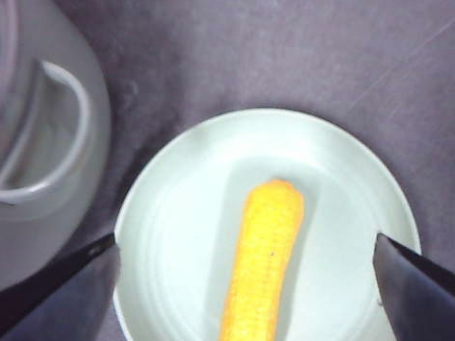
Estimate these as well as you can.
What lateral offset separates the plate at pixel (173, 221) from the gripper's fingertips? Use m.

0.05 m left.

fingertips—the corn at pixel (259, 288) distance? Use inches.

Approximately 5 in.

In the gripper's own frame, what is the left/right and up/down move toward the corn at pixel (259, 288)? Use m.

0.01 m right; 0.09 m down.

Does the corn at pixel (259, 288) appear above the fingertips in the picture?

No.

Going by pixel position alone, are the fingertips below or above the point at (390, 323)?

Above.

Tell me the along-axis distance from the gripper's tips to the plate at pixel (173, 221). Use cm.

Approximately 16 cm.

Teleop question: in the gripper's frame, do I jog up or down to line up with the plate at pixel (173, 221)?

Down.

